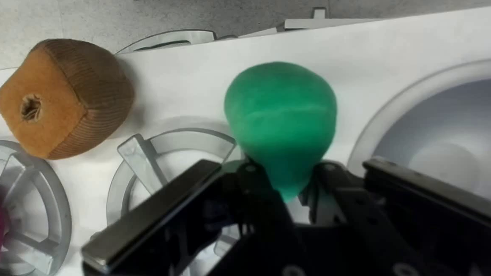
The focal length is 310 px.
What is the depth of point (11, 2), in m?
0.778
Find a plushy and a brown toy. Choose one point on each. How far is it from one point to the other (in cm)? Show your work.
Plushy: at (282, 116), depth ≈ 12.9 cm
Brown toy: at (64, 94), depth ≈ 18.4 cm
Gap in the image plane ≈ 11.9 cm
Depth gap = 18.4 - 12.9 = 5.5 cm
Distance = √(gap in the image plane² + depth gap²) = √(11.9² + 5.5²) = 13.1 cm
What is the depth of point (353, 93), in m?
0.207
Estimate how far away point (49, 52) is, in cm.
18.7
